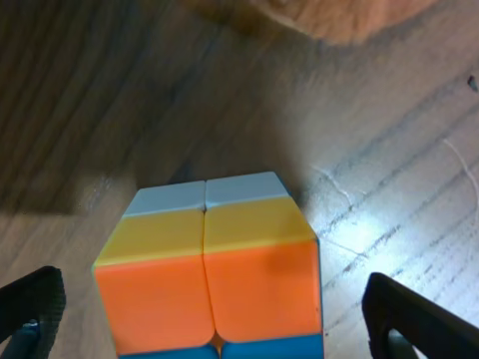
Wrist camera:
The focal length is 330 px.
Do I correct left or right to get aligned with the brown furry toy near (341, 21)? I'm going with right.
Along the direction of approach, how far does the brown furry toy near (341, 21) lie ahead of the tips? Something like 0.039 meters.
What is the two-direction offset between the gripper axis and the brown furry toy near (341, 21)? The gripper should go 0.041 meters right and 0.074 meters up.
